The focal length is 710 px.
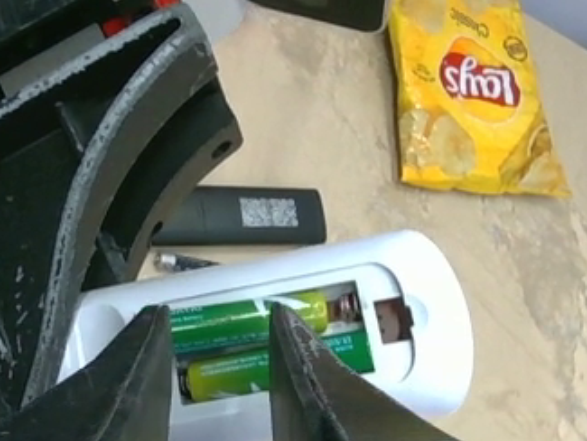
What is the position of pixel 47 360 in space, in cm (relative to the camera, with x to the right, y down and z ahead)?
(-5.5, 3.2, 15.5)

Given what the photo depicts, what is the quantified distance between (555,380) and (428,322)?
44.6cm

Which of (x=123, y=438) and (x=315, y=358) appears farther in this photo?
(x=315, y=358)

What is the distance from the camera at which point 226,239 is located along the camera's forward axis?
0.444m

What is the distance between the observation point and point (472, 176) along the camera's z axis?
563mm

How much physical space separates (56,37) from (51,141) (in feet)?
0.084

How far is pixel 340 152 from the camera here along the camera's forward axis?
0.531 metres

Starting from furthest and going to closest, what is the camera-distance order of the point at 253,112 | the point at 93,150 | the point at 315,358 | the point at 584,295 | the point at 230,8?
the point at 584,295 → the point at 253,112 → the point at 230,8 → the point at 93,150 → the point at 315,358

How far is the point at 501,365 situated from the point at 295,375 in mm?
475

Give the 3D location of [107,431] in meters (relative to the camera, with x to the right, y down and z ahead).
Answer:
(-0.021, 0.024, 0.080)

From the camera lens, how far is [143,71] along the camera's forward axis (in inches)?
6.13

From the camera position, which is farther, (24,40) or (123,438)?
(24,40)

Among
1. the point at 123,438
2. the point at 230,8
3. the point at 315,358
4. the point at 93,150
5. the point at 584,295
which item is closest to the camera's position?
the point at 123,438

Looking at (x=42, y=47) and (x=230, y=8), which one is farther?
(x=230, y=8)

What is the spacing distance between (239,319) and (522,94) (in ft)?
1.693

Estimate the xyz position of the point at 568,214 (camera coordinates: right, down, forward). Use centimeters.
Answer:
(23.6, -0.5, 64.0)

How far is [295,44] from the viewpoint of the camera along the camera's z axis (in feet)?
1.783

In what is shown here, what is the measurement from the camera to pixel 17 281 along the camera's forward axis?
16.0 cm

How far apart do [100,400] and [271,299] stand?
0.261 ft

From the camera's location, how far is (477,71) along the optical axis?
606 mm

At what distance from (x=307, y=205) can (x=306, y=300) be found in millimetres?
316

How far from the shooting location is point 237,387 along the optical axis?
16.2 cm

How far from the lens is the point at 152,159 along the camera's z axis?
201mm
